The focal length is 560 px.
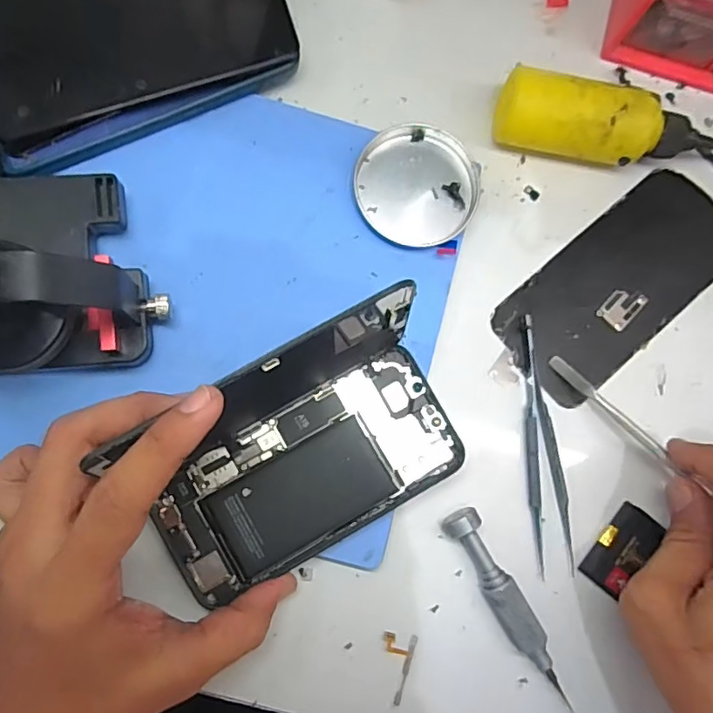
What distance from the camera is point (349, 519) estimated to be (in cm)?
26.5

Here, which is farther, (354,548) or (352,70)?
(352,70)

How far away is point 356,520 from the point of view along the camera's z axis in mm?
266

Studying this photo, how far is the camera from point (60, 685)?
182mm

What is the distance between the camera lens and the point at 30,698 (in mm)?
182

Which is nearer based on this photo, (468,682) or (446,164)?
(468,682)

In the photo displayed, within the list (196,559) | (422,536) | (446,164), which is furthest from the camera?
(446,164)

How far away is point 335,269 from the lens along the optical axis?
29.7 centimetres

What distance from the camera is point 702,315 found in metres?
0.327

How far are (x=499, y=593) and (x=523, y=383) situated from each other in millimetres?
108

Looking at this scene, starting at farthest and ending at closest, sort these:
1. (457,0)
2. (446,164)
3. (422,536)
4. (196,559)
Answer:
1. (457,0)
2. (446,164)
3. (422,536)
4. (196,559)

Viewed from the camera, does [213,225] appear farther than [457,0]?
No

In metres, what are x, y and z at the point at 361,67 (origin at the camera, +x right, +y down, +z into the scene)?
(0.001, -0.159, 0.331)

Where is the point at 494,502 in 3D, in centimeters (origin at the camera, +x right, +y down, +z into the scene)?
(7.1, 7.6, 28.9)

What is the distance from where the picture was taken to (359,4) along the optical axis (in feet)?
1.115

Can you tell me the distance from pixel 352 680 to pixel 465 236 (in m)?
0.237

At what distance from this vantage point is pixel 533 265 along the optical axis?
0.320 metres

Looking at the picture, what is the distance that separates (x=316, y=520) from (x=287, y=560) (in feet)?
0.077

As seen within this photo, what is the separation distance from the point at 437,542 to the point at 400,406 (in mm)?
73

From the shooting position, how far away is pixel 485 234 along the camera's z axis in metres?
0.319

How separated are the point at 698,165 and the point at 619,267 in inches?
3.20

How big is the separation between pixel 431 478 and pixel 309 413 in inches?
2.68

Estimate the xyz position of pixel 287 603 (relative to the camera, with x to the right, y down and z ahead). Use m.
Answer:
(-0.034, 0.122, 0.262)
